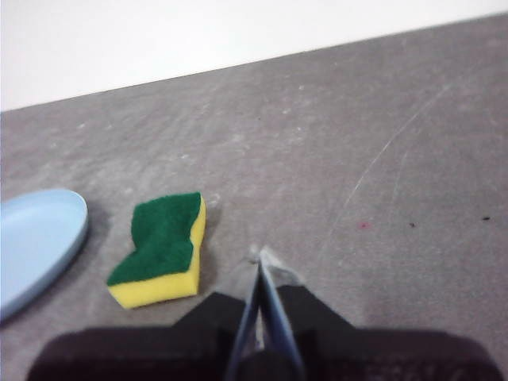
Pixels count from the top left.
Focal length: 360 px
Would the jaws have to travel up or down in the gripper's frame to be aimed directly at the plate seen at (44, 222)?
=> Go down.
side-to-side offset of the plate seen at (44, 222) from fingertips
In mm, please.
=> 251 millimeters to the left, approximately.
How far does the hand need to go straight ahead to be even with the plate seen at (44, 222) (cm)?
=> The plate seen at (44, 222) is 26.3 centimeters ahead.
